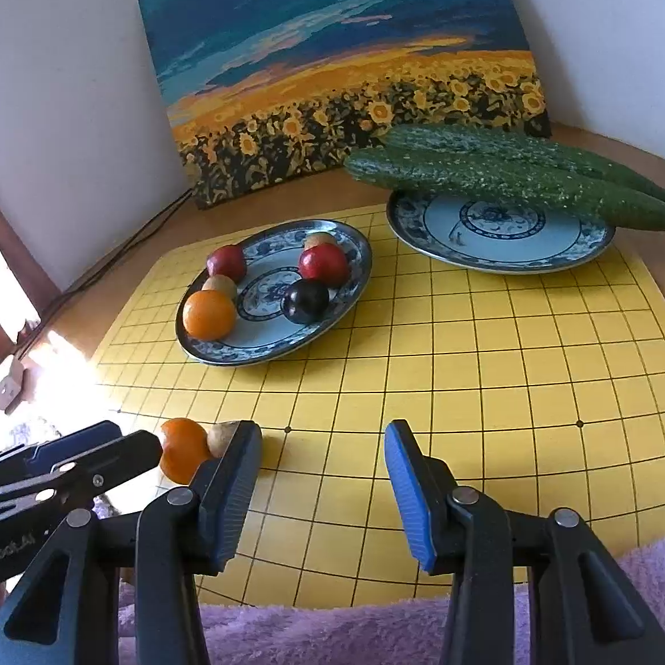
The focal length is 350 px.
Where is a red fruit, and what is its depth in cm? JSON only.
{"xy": [323, 263], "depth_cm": 21.3}
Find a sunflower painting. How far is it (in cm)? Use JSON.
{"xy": [288, 61], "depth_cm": 33.6}
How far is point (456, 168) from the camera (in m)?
0.211
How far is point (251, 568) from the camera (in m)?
0.129
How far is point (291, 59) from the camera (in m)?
0.333
